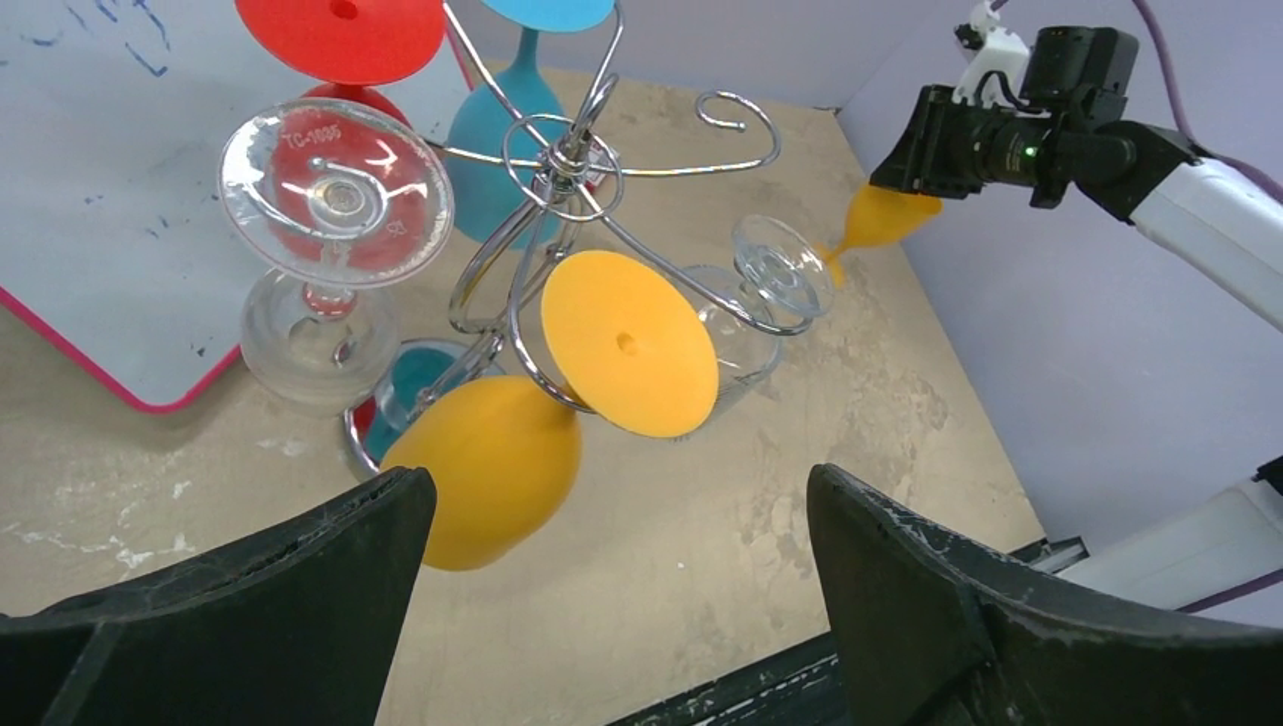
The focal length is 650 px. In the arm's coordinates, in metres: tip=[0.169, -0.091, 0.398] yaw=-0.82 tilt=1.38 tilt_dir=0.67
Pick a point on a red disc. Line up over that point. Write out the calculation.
Red disc: at (350, 41)
Spot straight below the gripper: (401, 659)
Error right in the picture ≈ -0.095 m
Error up in the picture ≈ 0.179 m
Picture right, in the arm's axes = (cos(yaw), sin(yaw)) = (cos(-0.82), sin(-0.82)) = (0.682, -0.731)
Picture up, in the arm's axes = (-sin(yaw), cos(yaw)) = (0.731, 0.682)
Move = error right × picture right + error up × picture up = -0.095 × (0.682, -0.731) + 0.179 × (0.731, 0.682) = (0.066, 0.192) m
Target = tip + move = (0.169, -0.091) + (0.066, 0.192) = (0.235, 0.101) m
Length of the move = √(0.066² + 0.192²) = 0.203 m
Lined up already (within 0.02 m)? 0.203 ≥ 0.02, so no
